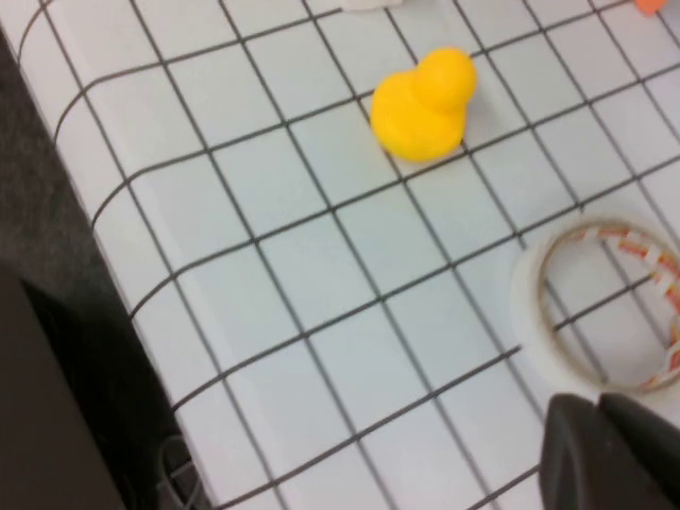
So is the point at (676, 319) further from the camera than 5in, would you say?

Yes

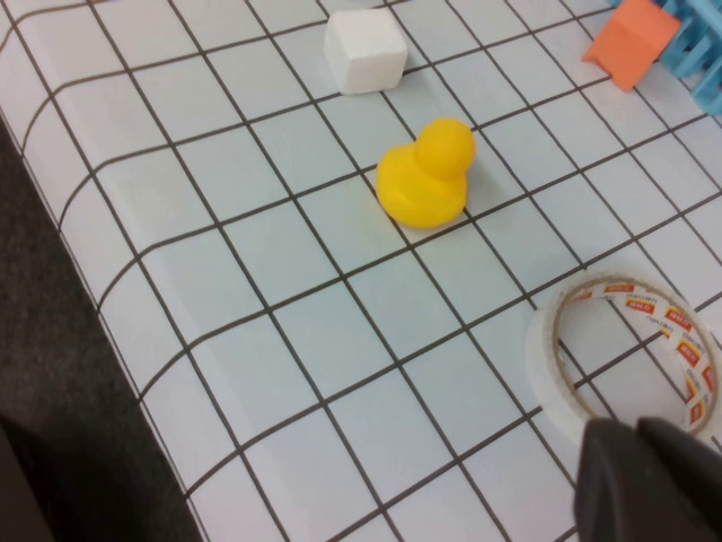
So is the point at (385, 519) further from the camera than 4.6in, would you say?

Yes

